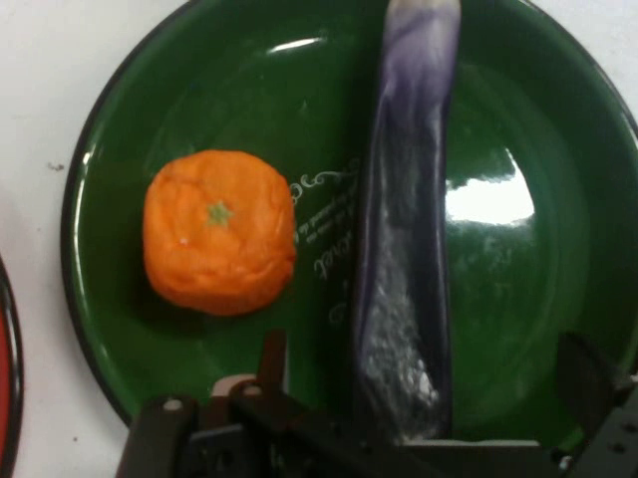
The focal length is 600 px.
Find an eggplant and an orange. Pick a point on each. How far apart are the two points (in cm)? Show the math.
Eggplant: at (400, 294), depth ≈ 21.4 cm
Orange: at (220, 254), depth ≈ 20.1 cm
Difference in the image plane ≈ 6.3 cm
Depth difference = 21.4 − 20.1 = 1.3 cm
Total distance = √(difference in the image plane² + depth difference²) = √(6.3² + 1.3²) = 6.4 cm
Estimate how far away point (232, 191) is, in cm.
20.5
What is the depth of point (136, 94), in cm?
23.6
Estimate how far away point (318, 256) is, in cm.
25.0
